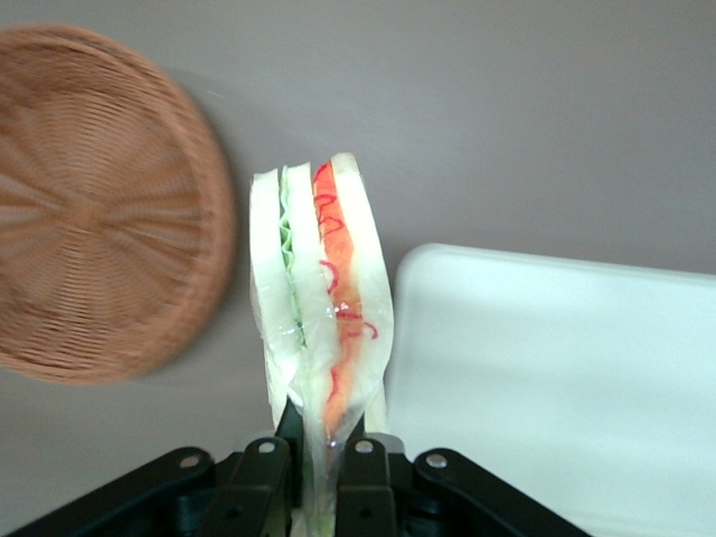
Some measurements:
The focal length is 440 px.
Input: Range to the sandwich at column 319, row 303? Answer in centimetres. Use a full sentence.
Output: The depth at the sandwich at column 319, row 303 is 16.0 cm.
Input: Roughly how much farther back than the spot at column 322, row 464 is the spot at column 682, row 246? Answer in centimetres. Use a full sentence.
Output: Along the optical axis, the spot at column 682, row 246 is offset behind the spot at column 322, row 464 by 25.0 cm.
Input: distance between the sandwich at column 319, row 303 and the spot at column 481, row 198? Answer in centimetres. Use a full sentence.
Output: The spot at column 481, row 198 lies at a distance from the sandwich at column 319, row 303 of about 26.9 cm.
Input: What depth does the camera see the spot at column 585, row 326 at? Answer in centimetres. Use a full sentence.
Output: The camera is separated from the spot at column 585, row 326 by 39.7 cm.
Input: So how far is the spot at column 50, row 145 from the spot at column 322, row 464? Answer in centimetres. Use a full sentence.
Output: The 3D distance between the spot at column 50, row 145 and the spot at column 322, row 464 comes to 40.6 cm.
